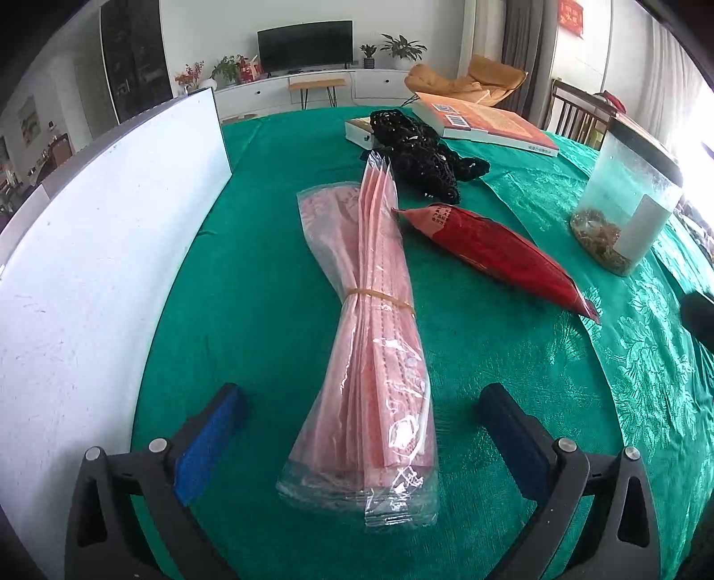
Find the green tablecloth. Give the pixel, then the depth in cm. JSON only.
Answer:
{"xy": [268, 312], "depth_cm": 13.6}

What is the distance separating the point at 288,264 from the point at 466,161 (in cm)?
16.8

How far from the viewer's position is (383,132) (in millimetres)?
205

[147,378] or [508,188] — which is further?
[508,188]

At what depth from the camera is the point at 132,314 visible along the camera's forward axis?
4.14 inches

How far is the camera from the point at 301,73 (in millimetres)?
1734

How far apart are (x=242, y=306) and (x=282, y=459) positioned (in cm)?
8.2

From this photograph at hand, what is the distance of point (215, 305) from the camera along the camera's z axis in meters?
0.139

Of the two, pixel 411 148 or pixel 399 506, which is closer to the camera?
pixel 399 506

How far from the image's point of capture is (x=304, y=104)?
6.425 feet

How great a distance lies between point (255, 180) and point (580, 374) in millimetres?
286

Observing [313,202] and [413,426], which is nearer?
[413,426]

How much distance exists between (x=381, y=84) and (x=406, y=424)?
274.2 centimetres

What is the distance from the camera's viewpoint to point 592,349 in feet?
0.387

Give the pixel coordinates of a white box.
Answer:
(89,267)

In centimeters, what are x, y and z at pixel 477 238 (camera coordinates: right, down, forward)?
(6.4, -3.7, 13.7)

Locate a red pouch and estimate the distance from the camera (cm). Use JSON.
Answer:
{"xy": [496, 249], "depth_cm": 13.3}

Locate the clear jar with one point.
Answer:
(625, 205)

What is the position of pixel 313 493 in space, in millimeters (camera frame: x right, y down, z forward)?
(-15, 58, 70)

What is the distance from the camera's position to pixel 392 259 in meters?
0.119

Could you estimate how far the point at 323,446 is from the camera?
7.5 cm
